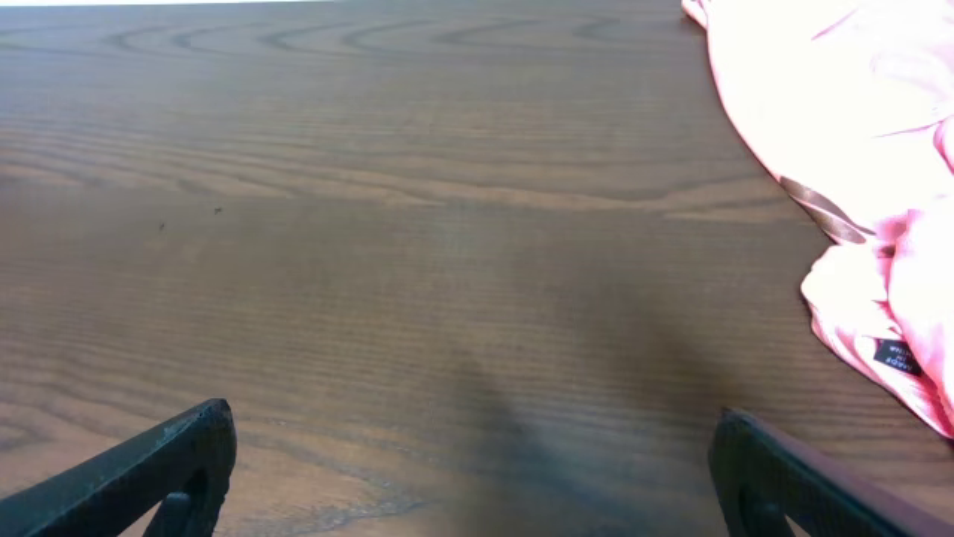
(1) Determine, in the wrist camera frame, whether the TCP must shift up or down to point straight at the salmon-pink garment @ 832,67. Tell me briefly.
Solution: Shift up.
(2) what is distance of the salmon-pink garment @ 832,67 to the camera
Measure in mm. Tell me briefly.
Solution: About 374 mm from the camera.
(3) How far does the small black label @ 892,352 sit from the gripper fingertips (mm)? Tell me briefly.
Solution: Around 223 mm, I'd say.
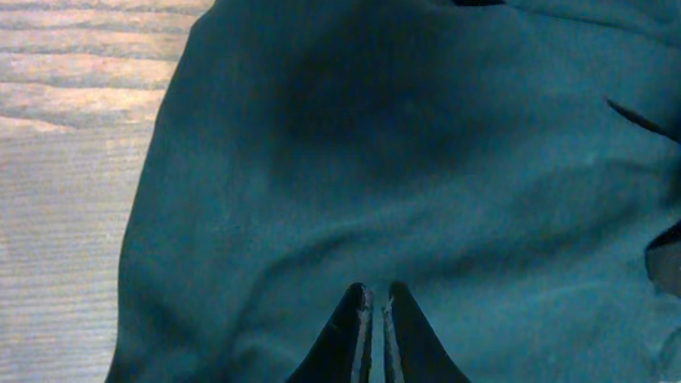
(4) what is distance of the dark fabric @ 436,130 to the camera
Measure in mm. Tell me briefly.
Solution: About 204 mm from the camera.
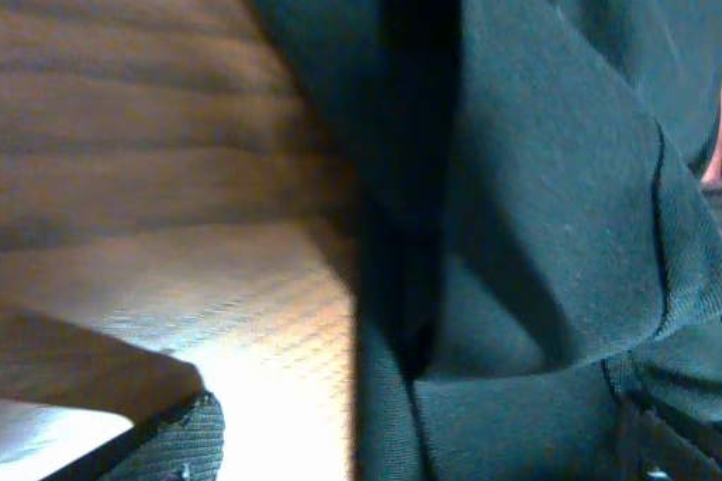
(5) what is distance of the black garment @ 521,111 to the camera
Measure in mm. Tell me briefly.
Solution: About 94 mm from the camera.
